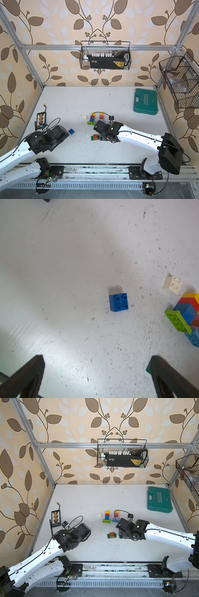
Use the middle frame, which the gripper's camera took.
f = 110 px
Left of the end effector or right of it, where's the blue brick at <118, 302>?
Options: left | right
right

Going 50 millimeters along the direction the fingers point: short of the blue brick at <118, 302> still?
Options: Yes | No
Yes

